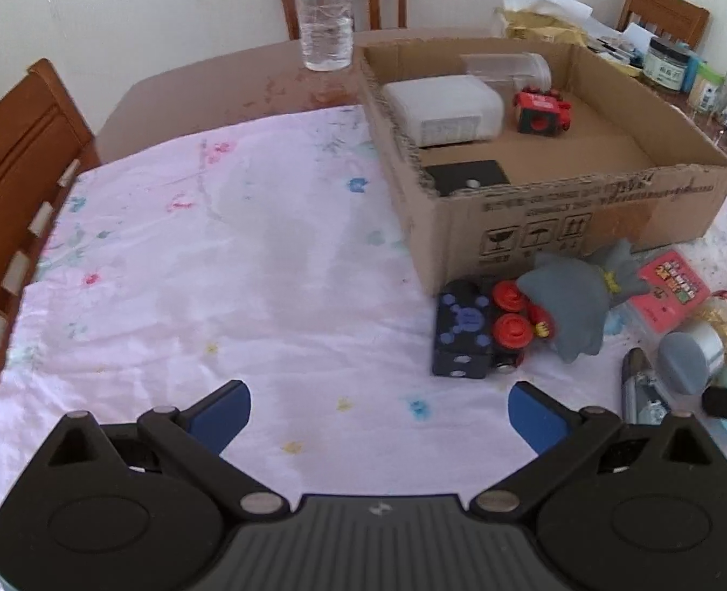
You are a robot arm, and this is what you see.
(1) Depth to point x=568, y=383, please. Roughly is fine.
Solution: Close to 0.19m.
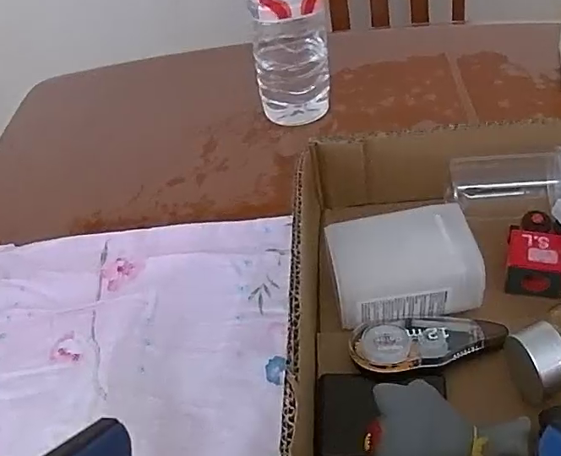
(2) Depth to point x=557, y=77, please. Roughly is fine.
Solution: Close to 0.56m.
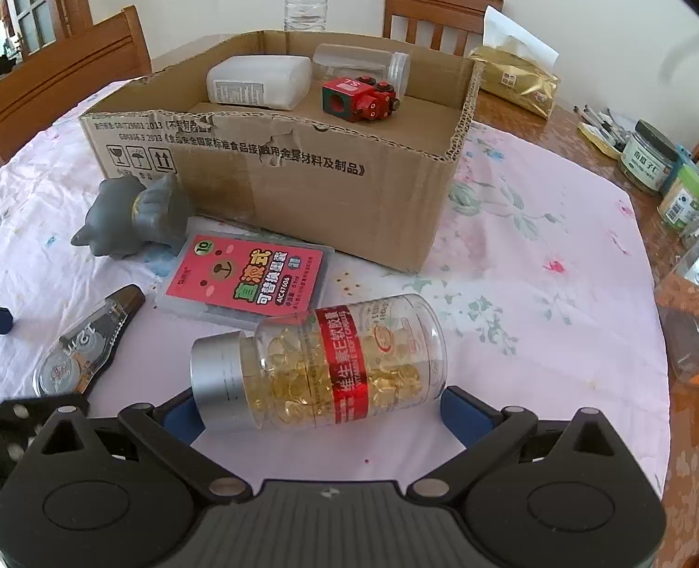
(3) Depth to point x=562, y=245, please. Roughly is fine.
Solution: Close to 0.22m.
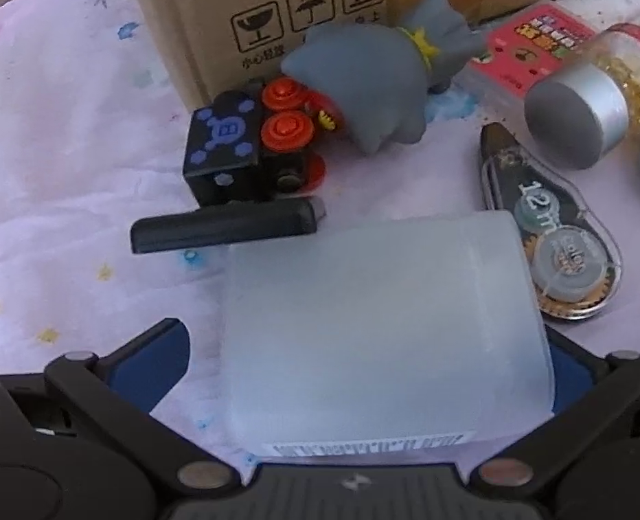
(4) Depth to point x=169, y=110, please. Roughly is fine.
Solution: Close to 0.23m.
